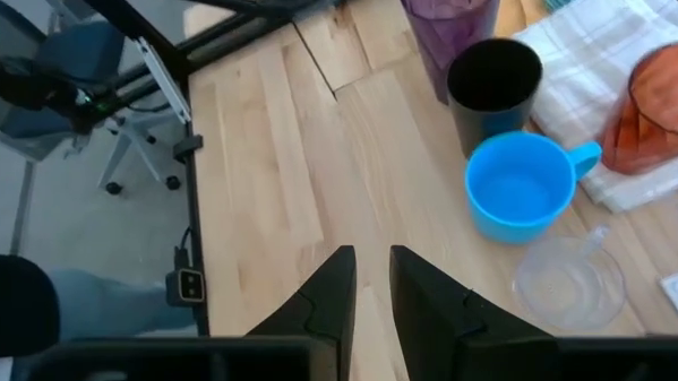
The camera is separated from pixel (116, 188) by 190.1 cm.
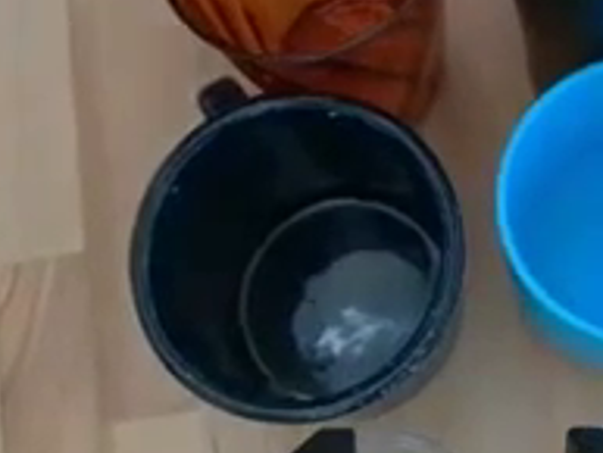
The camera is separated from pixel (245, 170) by 34.0 cm.
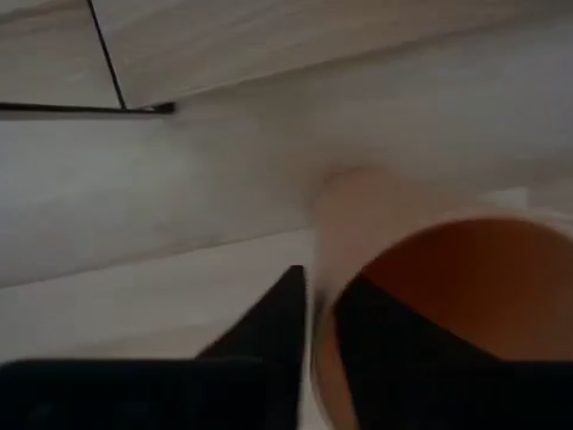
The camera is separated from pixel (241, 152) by 21.0 cm.
